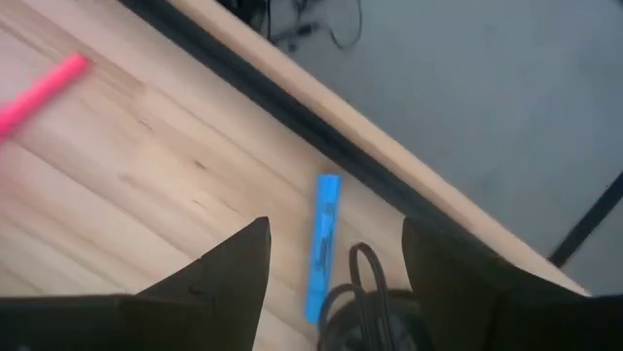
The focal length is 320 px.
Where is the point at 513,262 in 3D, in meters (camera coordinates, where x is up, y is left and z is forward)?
(-0.070, -0.168, 0.256)

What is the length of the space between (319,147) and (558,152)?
1.29 metres

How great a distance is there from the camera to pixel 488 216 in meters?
0.26

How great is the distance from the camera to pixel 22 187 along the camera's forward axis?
24.3 cm

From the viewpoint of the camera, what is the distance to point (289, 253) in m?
0.26

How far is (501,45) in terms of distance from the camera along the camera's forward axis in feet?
3.61

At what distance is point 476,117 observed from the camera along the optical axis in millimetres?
1122

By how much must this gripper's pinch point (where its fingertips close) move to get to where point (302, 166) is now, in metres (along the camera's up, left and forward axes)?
(0.027, 0.016, 0.143)

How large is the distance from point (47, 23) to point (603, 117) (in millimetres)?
1576

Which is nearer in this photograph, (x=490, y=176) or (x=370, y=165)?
(x=370, y=165)

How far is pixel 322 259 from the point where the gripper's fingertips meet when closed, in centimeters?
14.3

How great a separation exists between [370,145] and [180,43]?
0.531 feet

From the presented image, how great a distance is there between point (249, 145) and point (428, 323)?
19.1 centimetres

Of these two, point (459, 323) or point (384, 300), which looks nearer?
point (459, 323)

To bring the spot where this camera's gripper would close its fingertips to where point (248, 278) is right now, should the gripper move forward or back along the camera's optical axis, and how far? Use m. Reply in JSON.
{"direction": "back", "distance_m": 0.032}

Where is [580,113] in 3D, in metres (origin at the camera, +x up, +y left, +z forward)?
(0.234, -0.998, 1.142)

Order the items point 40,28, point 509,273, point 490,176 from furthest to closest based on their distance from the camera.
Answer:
point 490,176 → point 40,28 → point 509,273

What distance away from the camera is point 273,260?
0.854ft

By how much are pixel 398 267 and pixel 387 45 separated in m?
0.99

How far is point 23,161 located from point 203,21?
17.6 centimetres

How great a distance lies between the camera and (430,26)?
107.6 cm

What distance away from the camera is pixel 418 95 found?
43.30 inches

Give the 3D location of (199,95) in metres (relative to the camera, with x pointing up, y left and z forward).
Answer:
(0.063, 0.084, 0.242)

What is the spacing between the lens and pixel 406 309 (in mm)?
243

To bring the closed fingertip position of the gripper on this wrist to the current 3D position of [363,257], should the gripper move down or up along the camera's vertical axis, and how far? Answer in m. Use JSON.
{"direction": "down", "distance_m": 0.049}

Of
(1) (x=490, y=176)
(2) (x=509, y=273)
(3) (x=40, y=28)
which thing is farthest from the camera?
(1) (x=490, y=176)

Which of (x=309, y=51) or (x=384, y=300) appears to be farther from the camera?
(x=309, y=51)
